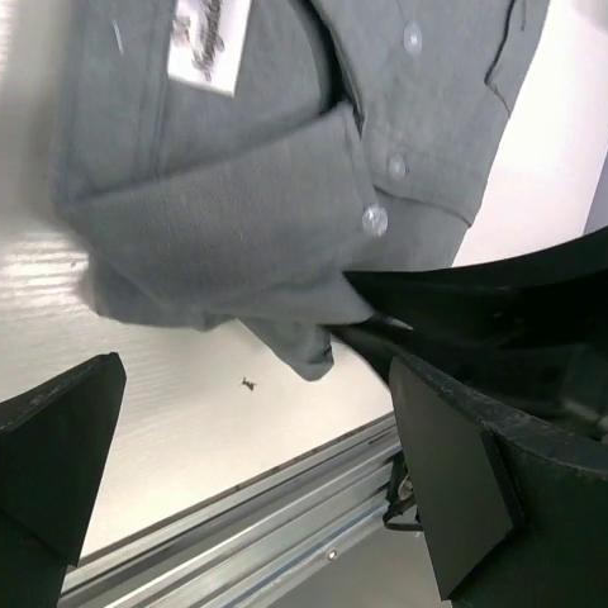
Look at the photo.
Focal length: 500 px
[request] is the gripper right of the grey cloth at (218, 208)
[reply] Yes
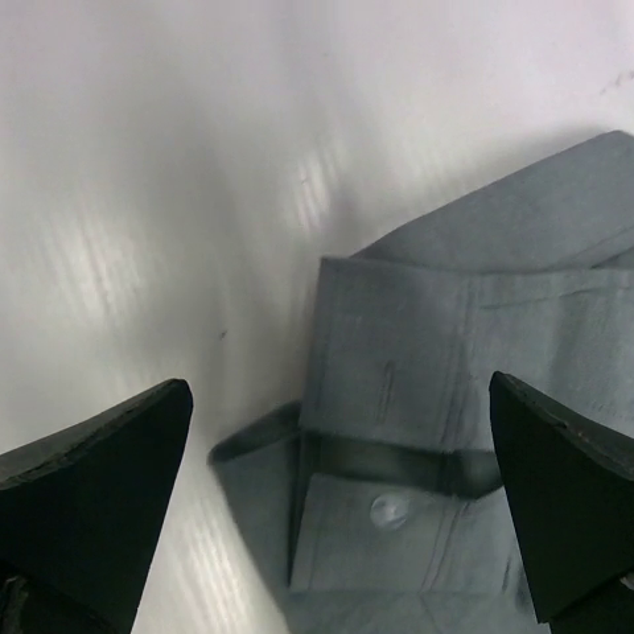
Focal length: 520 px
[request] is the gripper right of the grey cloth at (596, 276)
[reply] No
